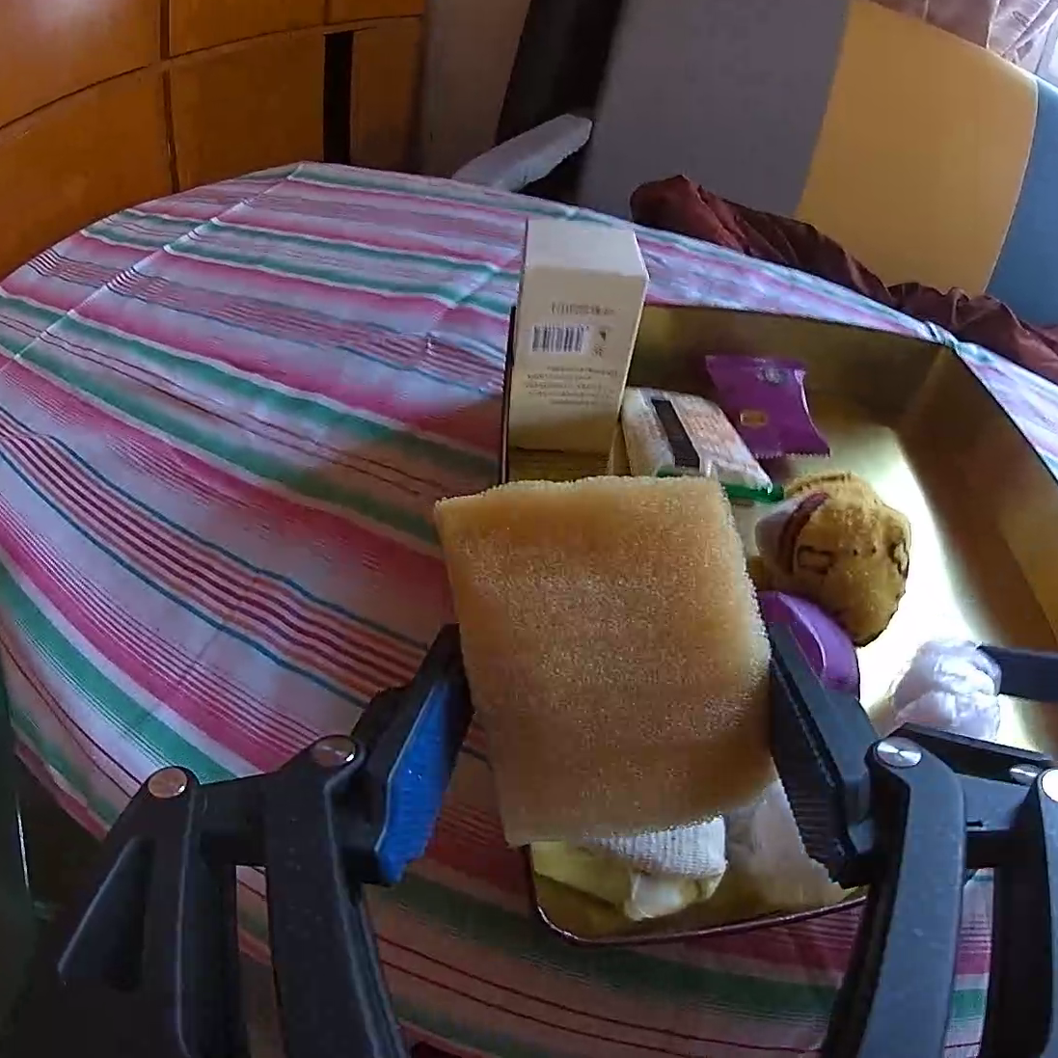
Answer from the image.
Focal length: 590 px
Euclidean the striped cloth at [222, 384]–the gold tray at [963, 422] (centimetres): 44.4
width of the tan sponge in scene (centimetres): 5.4
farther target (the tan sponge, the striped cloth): striped cloth
